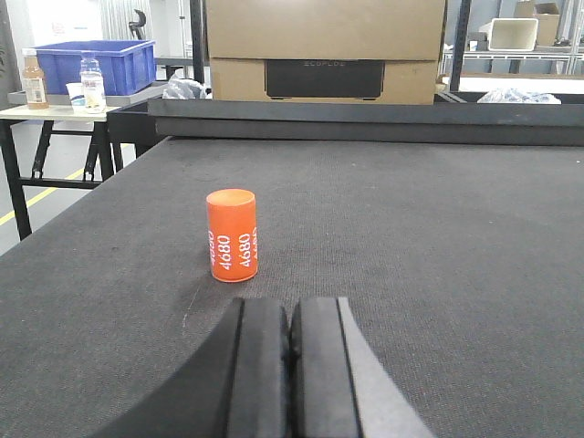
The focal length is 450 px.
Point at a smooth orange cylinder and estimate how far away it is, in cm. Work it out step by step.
Position in the image: (230, 205)
Endpoints: (230, 189), (234, 282)
Size in pixels = sqrt((234 - 230)**2 + (282 - 189)**2) = 93 px
Real size ~ 8.8 cm
Distance = focal length * real size / size in pixels = 450 * 8.8 / 93 = 42.6 cm
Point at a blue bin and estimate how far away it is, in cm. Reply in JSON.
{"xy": [126, 61], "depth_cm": 153.1}
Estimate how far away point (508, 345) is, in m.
0.350
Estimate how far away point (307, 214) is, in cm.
58.1
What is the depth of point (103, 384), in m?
0.308
